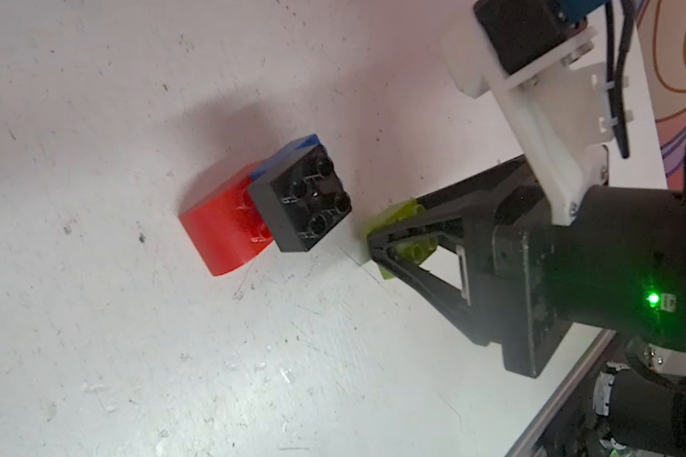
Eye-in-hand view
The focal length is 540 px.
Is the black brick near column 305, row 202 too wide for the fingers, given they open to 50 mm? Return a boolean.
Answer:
False
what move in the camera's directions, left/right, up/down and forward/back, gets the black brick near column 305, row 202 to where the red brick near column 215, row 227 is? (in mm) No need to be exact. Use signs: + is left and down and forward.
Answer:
(40, 9, 20)
